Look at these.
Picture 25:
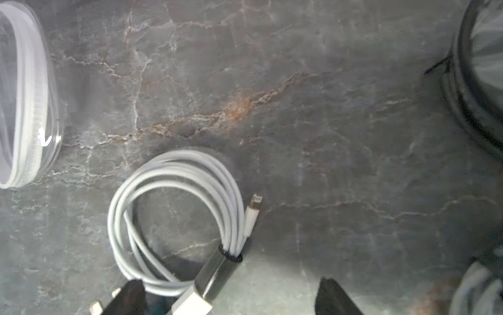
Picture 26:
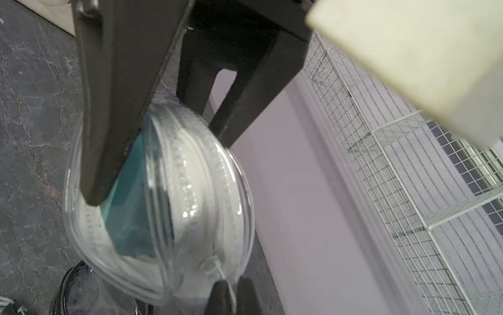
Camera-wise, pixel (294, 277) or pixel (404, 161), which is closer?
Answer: Pixel (404, 161).
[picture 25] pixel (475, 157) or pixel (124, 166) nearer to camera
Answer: Pixel (475, 157).
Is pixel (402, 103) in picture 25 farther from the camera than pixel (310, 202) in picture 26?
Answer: No.
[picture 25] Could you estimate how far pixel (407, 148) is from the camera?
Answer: 13.5cm.
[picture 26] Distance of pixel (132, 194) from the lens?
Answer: 9.4cm.
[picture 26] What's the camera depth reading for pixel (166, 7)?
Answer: 7.3cm.
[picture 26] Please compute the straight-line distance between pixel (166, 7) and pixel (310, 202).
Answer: 51.6cm.
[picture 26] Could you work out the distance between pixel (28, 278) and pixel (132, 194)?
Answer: 30.3cm.
